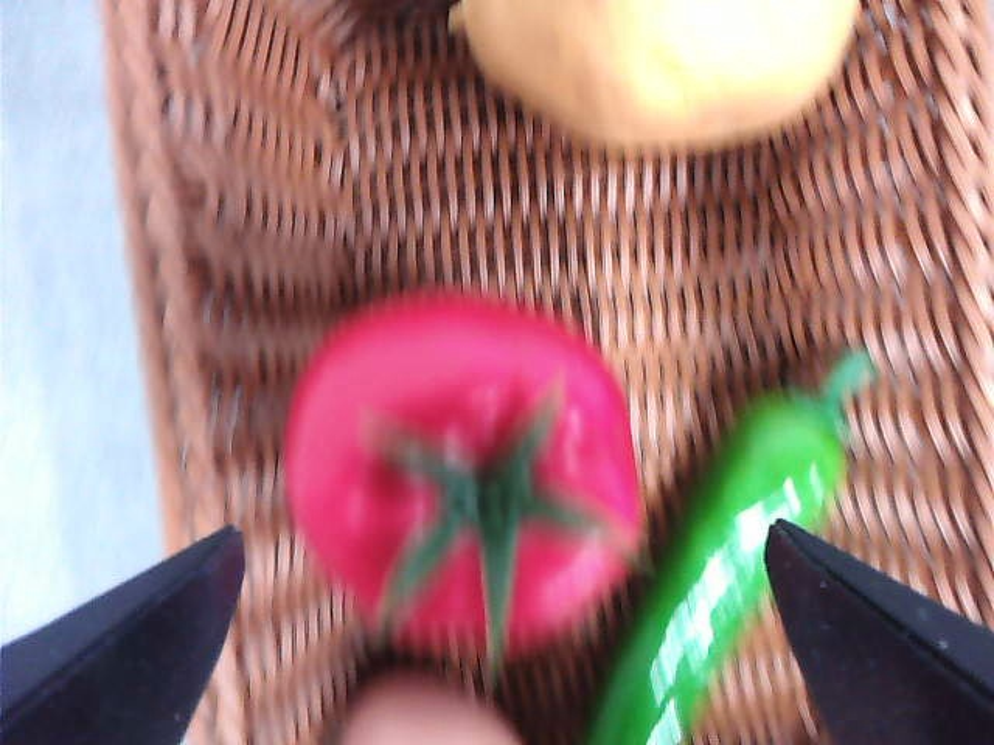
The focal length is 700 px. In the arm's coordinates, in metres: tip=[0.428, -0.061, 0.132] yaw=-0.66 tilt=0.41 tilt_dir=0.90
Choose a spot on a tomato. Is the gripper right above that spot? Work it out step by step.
Tomato: pixel (466, 474)
Going straight down, the gripper lands at: (513, 523)
Gap right in the image ≈ -0.009 m
Gap up in the image ≈ 0.010 m
Image right, in the arm's axes = (cos(yaw), sin(yaw)) = (cos(-0.66), sin(-0.66)) = (0.790, -0.613)
Image up, in the arm's axes = (-sin(yaw), cos(yaw)) = (0.613, 0.790)
Move = gap right × image right + gap up × image up = -0.009 × (0.790, -0.613) + 0.010 × (0.613, 0.790) = (-0.001, 0.013) m
Target = tip + move = (0.428, -0.061) + (-0.001, 0.013) = (0.427, -0.048) m
Distance to move = √((-0.001)² + 0.013²) = 0.013 m
Lined up (within 0.02 m)? 0.013 < 0.02, so yes
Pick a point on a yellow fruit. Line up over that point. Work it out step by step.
Yellow fruit: pixel (660, 62)
Going straight down, the gripper lands at: (513, 523)
Gap right in the image ≈ 0.034 m
Gap up in the image ≈ 0.100 m
Image right, in the arm's axes = (cos(yaw), sin(yaw)) = (cos(-0.66), sin(-0.66)) = (0.790, -0.613)
Image up, in the arm's axes = (-sin(yaw), cos(yaw)) = (0.613, 0.790)
Move = gap right × image right + gap up × image up = 0.034 × (0.790, -0.613) + 0.100 × (0.613, 0.790) = (0.088, 0.058) m
Target = tip + move = (0.428, -0.061) + (0.088, 0.058) = (0.516, -0.003) m
Distance to move = √(0.088² + 0.058²) = 0.105 m
Lined up already (within 0.02 m)? 0.105 ≥ 0.02, so no
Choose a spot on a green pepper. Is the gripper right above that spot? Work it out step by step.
Green pepper: pixel (730, 567)
Going straight down, the gripper lands at: (513, 523)
Gap right in the image ≈ 0.058 m
Gap up in the image ≈ -0.019 m
Image right, in the arm's axes = (cos(yaw), sin(yaw)) = (cos(-0.66), sin(-0.66)) = (0.790, -0.613)
Image up, in the arm's axes = (-sin(yaw), cos(yaw)) = (0.613, 0.790)
Move = gap right × image right + gap up × image up = 0.058 × (0.790, -0.613) + (-0.019) × (0.613, 0.790) = (0.034, -0.051) m
Target = tip + move = (0.428, -0.061) + (0.034, -0.051) = (0.462, -0.112) m
Distance to move = √(0.034² + (-0.051)²) = 0.061 m
Lined up (within 0.02 m)? 0.061 ≥ 0.02, so no
